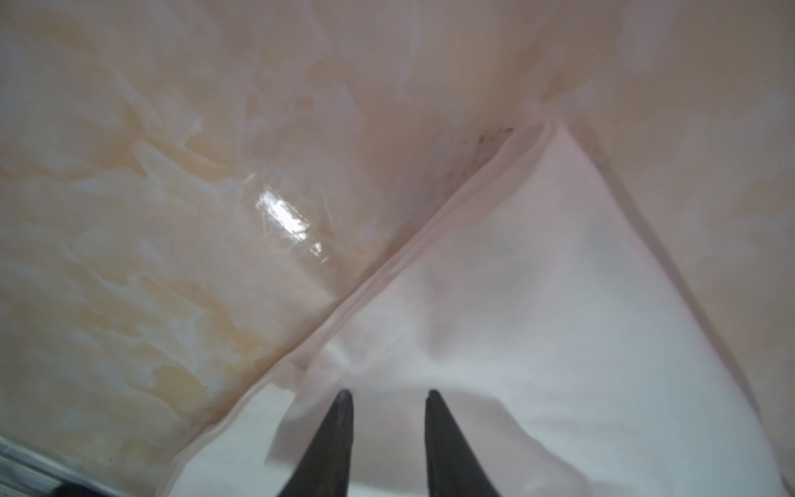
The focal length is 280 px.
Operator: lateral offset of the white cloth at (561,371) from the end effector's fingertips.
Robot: 0.068 m right
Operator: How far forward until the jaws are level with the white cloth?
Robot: 0.015 m
